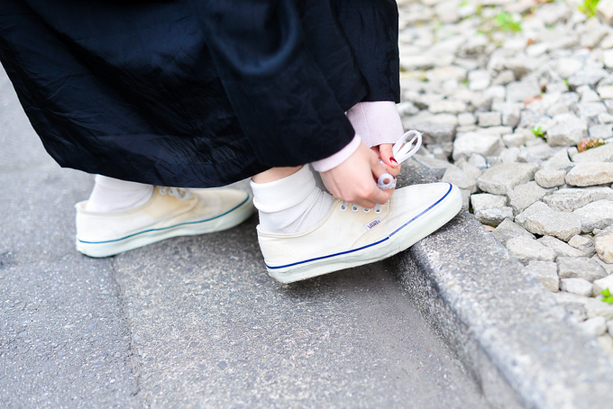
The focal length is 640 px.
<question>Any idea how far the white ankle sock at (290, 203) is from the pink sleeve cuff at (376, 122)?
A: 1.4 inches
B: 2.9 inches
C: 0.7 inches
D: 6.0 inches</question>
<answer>D</answer>
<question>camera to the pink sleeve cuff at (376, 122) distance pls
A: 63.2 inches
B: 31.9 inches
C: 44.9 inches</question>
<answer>B</answer>
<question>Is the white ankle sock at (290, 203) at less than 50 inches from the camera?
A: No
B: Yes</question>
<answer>B</answer>
